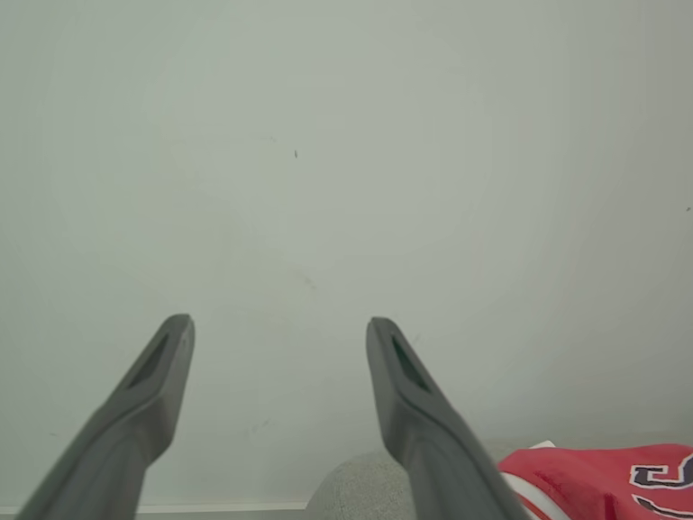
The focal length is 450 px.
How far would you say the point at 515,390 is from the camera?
2.223 feet

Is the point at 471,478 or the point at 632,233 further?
the point at 632,233

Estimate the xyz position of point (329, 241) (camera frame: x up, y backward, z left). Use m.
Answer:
(0.024, -0.576, 0.024)

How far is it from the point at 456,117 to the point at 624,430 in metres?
0.56

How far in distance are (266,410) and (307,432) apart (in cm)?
7.2

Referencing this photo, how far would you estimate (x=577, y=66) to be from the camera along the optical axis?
59.2 cm

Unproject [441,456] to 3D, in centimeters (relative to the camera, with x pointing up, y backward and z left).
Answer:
(-3.2, -7.1, -1.5)

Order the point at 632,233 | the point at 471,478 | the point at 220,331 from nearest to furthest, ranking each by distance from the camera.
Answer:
1. the point at 471,478
2. the point at 220,331
3. the point at 632,233

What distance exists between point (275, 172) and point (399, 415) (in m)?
0.49

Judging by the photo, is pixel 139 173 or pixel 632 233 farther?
pixel 632 233

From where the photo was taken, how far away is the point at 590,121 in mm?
610

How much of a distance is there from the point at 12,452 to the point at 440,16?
80.5 cm

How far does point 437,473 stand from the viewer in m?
0.07

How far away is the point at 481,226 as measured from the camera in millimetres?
612

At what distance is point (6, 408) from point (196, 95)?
0.49 m

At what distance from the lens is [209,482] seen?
0.61 metres

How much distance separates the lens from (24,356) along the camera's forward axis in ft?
1.71

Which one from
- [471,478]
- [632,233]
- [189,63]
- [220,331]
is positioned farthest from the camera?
[632,233]

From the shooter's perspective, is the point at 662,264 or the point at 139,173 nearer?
the point at 139,173

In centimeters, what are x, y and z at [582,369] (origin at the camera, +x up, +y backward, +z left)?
(-16.6, -68.9, -35.2)

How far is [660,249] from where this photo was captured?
2.190 feet

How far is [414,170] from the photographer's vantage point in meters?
0.58

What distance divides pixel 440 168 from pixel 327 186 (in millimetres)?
144
